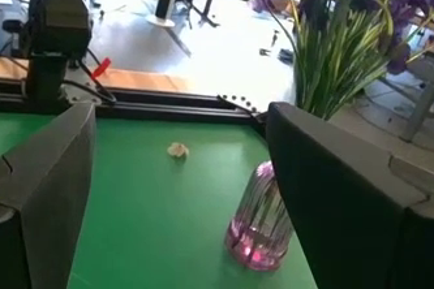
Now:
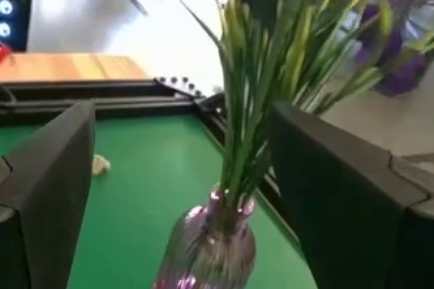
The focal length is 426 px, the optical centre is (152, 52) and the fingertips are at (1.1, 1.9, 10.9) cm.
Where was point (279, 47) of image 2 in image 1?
[326, 52]
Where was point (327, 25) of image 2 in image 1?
[355, 41]
